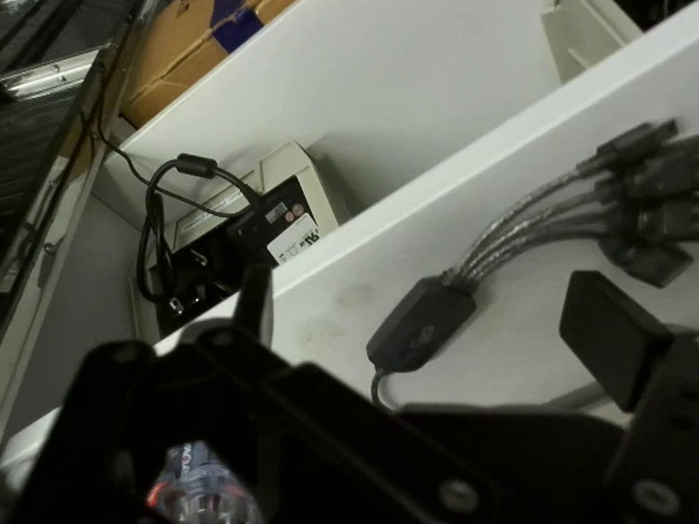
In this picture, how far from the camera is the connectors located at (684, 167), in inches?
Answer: 8.0 inches
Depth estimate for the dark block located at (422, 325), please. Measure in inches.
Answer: 9.2 inches
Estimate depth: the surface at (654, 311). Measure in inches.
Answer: 10.6 inches
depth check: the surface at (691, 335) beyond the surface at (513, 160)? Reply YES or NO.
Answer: NO
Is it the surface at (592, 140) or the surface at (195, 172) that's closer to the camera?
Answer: The surface at (592, 140)
